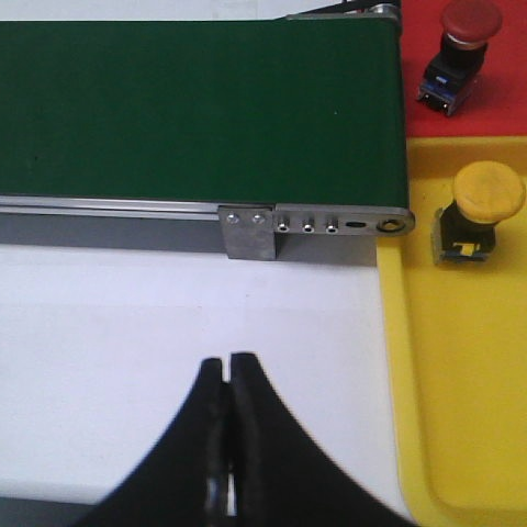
Is the yellow button at column 488, row 189 thinner than 1 centimetre across? Return a boolean.
Answer: false
Toward the yellow tray at column 483, row 335, does the red button at column 471, row 21 need to move up or down in the image?
Answer: down
To land on the yellow tray at column 483, row 335, should the yellow button at column 488, row 189 move up or down on screen?
Answer: down
